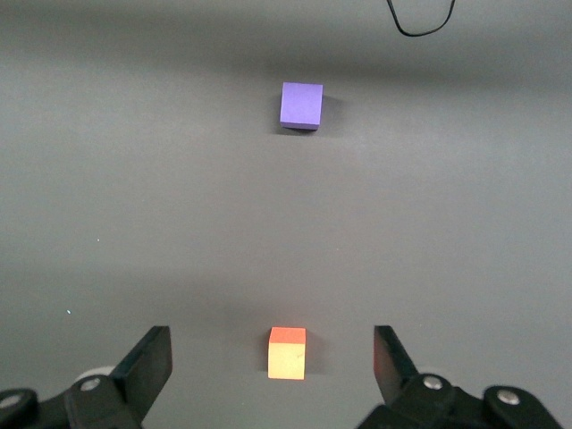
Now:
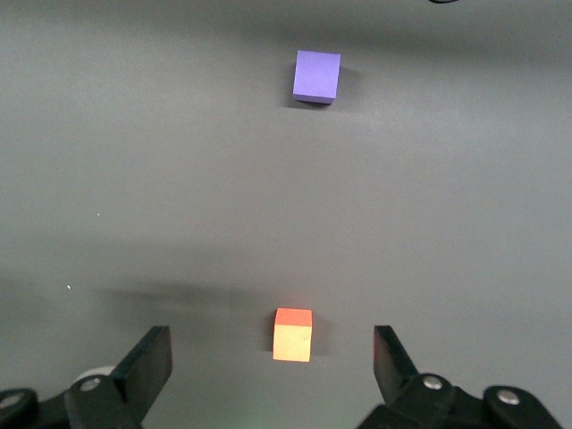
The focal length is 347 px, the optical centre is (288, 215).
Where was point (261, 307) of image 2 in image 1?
[256, 326]
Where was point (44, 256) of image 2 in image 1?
[45, 281]
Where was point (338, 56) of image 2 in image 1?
[320, 86]
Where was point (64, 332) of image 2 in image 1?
[63, 357]
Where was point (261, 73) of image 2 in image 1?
[250, 104]
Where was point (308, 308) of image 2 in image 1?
[302, 326]
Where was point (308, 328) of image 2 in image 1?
[302, 346]
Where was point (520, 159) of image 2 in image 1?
[498, 176]
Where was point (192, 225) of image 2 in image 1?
[188, 248]
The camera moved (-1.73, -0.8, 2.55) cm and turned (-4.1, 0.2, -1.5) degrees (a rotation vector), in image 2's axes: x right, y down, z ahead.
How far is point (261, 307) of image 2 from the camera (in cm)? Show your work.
Match in image 1: (256, 326)
Lens distortion: small
Without the rotation = (256, 326) rotated by (4.1, -0.2, 1.5) degrees = (253, 298)
Disparity in y = 298 − 307 = -9 px, too small to triangulate
Estimated depth ≈ 61.4 cm
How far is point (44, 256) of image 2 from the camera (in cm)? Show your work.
Match in image 1: (45, 281)
Lens distortion: small
Without the rotation = (45, 281) rotated by (4.1, -0.2, 1.5) degrees = (44, 249)
Disparity in y = 249 − 256 = -7 px, too small to triangulate
Estimated depth ≈ 61.6 cm
